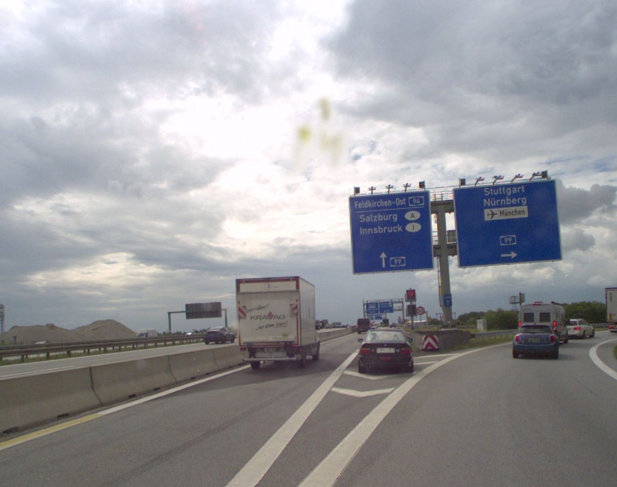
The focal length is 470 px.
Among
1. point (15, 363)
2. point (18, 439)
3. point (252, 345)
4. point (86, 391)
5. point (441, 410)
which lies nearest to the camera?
point (18, 439)

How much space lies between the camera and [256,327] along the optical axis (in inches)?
591

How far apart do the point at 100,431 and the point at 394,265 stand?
28679mm

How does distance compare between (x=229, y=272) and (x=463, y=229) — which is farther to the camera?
(x=463, y=229)

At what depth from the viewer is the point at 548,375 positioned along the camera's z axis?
12599 millimetres

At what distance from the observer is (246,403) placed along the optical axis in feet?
29.8

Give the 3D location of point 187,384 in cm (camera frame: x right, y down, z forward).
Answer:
(-328, 374, 1239)

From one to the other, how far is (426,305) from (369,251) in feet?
30.3

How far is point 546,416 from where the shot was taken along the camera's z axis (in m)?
7.06

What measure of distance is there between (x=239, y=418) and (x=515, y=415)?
176 inches

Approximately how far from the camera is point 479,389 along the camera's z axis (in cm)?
1009

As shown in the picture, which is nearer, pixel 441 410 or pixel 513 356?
pixel 441 410

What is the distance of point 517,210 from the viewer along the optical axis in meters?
33.4

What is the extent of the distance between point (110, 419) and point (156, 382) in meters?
3.80

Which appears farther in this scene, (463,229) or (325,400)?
(463,229)

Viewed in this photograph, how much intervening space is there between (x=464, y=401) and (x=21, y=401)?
7.75 m

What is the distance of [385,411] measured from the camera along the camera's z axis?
771 centimetres

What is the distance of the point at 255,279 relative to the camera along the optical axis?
1524cm

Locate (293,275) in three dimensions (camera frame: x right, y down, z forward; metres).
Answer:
(-0.46, 1.03, 15.23)

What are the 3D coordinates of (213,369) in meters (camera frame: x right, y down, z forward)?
(-3.18, 4.15, 15.29)

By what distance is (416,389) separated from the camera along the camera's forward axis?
10.2m

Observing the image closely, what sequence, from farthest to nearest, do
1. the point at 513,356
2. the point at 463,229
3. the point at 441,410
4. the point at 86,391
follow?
the point at 463,229 > the point at 513,356 > the point at 86,391 > the point at 441,410

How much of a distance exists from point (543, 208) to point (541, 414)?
29330mm
